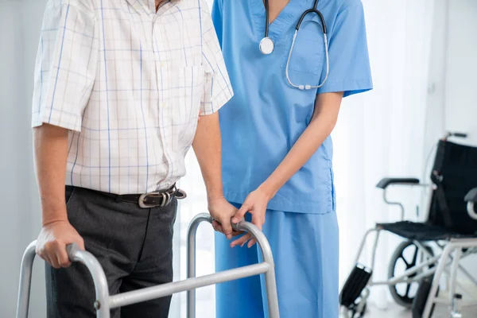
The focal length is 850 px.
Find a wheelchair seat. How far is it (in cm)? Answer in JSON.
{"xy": [421, 231], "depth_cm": 362.2}
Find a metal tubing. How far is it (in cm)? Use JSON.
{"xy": [185, 285], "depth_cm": 180.3}
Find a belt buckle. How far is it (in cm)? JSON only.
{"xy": [162, 203], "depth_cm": 199.9}
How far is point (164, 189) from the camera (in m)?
2.01
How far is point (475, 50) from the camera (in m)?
4.15
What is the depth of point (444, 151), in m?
3.88
